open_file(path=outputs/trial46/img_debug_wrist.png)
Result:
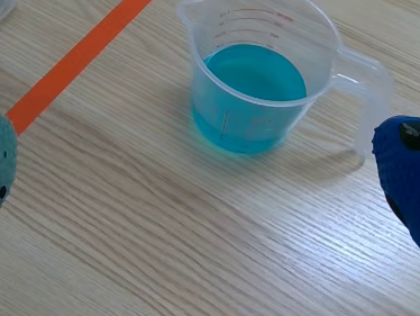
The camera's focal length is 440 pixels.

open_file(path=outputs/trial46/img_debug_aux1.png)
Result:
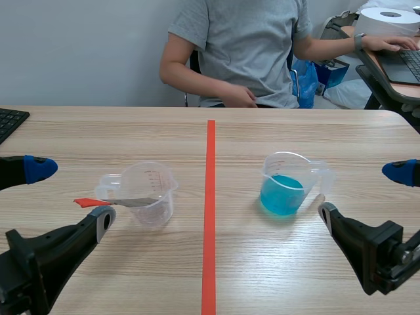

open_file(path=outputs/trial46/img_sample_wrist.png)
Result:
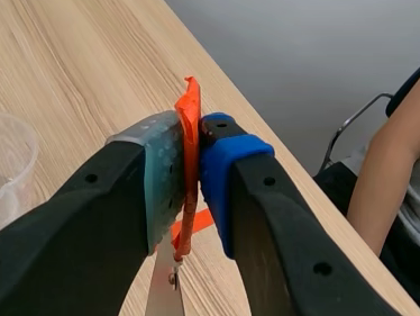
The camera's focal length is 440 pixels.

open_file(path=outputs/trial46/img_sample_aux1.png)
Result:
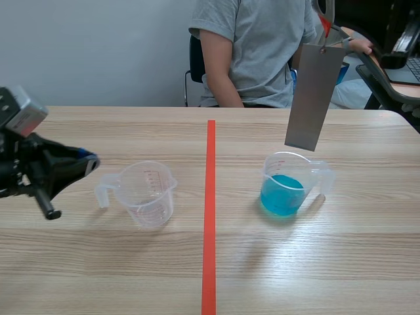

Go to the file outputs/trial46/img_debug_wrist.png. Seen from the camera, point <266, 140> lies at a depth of 28.7 centimeters.
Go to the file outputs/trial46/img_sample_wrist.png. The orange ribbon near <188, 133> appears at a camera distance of 12.2 centimeters.
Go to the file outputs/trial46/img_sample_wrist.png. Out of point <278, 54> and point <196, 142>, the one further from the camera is point <278, 54>.
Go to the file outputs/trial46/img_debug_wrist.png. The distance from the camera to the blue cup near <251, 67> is 31.7 centimeters.
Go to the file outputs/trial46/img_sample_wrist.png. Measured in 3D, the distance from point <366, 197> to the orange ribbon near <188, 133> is 63.4 centimeters.
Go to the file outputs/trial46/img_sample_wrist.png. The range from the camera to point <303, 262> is 6.8 centimeters.
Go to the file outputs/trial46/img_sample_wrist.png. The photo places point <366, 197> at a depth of 69.8 centimeters.
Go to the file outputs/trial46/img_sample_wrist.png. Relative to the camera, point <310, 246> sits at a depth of 7.1 centimeters.
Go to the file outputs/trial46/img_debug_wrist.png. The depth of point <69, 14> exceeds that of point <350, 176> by 4.9 centimeters.
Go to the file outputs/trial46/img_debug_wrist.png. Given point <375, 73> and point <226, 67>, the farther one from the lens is point <226, 67>.
